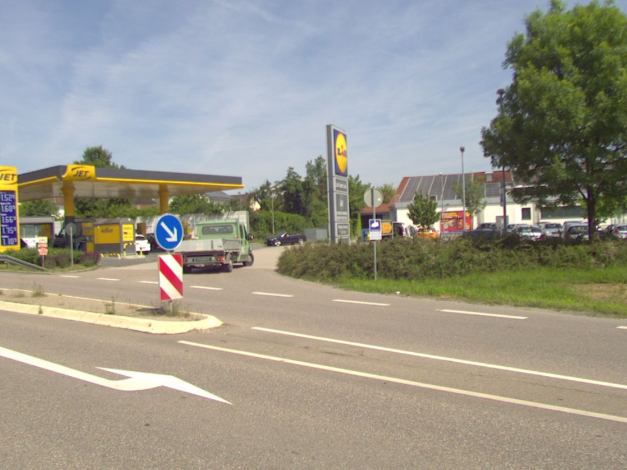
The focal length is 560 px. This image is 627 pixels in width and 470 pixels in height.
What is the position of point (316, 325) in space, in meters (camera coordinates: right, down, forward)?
(0.04, 1.51, 9.65)

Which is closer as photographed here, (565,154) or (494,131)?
(565,154)

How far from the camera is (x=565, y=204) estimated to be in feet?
61.5

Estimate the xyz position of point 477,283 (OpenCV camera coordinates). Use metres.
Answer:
(4.49, 1.30, 15.66)

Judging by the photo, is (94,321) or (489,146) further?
(489,146)

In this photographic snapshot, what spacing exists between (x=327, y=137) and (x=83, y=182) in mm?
19708

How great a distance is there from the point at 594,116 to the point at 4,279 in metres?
23.5

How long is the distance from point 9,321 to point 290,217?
5961 cm

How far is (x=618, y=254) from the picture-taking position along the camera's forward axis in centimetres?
1549

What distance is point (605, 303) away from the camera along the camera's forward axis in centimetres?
1283

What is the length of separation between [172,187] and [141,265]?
1018 cm

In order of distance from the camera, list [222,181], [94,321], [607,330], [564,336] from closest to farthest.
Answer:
[564,336] < [607,330] < [94,321] < [222,181]

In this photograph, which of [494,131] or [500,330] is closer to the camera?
[500,330]

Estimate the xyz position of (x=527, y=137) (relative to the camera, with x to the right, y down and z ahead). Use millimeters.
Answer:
(6259, -2775, 16794)

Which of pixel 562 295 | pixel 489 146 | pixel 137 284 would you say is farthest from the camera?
pixel 137 284

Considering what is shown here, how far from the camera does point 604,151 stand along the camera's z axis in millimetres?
15631

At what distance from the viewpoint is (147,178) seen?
40.0 meters

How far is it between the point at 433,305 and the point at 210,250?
1143 cm

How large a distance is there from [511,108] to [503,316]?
11.3m

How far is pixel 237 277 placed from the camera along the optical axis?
21.5m

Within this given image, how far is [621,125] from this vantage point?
14944mm

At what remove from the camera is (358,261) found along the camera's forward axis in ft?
58.9

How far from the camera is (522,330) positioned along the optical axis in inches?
357
